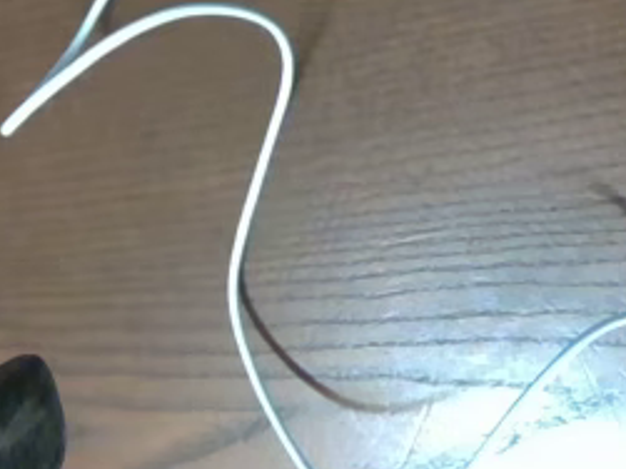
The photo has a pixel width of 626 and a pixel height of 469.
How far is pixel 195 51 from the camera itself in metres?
0.277

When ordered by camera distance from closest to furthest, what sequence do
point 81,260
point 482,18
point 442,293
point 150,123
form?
point 482,18 → point 442,293 → point 150,123 → point 81,260

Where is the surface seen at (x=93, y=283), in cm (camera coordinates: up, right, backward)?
(-1.6, -7.6, -30.9)

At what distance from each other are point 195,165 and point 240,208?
21mm

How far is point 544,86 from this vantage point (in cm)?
23.7

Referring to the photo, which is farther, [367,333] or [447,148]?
[367,333]

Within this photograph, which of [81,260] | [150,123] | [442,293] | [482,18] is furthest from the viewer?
[81,260]

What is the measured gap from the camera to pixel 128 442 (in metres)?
0.317

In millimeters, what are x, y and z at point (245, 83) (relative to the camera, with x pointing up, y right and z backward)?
(50, -22, -273)

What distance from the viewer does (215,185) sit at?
28.4 centimetres

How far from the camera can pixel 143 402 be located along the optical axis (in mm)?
311

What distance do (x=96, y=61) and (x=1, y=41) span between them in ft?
0.126

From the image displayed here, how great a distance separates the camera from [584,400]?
252mm

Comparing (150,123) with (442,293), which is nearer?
(442,293)

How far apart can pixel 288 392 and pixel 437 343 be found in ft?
0.186

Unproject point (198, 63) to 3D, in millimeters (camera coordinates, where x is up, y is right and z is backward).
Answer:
(58, -38, -278)

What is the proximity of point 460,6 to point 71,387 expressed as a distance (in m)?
0.198

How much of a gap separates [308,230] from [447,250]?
0.156ft

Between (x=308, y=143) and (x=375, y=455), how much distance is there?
10.7 centimetres

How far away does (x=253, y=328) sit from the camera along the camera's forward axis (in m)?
0.289

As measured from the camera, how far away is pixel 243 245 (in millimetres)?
285

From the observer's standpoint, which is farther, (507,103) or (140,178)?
(140,178)

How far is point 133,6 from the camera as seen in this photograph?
0.283 metres
